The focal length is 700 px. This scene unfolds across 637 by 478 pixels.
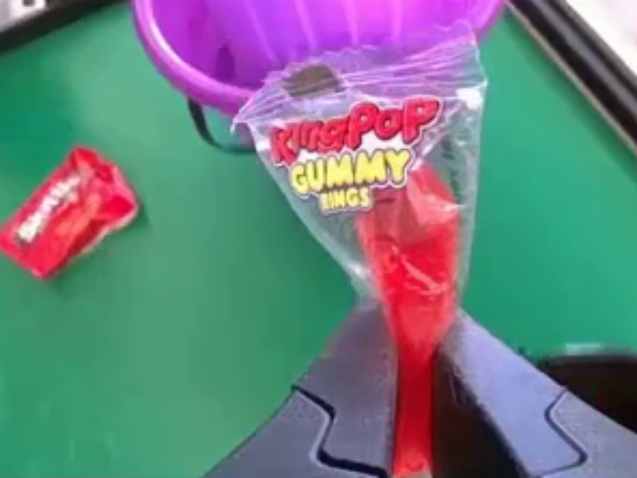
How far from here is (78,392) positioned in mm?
376

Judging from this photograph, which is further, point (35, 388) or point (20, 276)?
point (20, 276)

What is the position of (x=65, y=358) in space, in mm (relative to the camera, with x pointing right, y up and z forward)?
(-135, -64, 386)

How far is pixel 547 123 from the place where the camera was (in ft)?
1.329

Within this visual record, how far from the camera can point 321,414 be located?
0.230ft

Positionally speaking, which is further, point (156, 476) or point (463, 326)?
point (156, 476)

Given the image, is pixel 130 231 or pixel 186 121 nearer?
pixel 130 231

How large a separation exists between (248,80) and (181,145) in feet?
0.224

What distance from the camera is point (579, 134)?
39.7cm

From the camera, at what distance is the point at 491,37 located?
0.441m

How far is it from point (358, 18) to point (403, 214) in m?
0.348

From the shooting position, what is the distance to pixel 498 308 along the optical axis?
0.358 m

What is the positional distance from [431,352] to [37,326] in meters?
0.353

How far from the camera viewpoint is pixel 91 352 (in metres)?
0.386

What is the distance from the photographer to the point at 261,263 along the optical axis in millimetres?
394

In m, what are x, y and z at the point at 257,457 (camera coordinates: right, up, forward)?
(-0.005, -0.019, 0.063)

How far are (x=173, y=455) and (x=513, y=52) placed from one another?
1.008 feet

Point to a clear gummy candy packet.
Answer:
(371, 162)
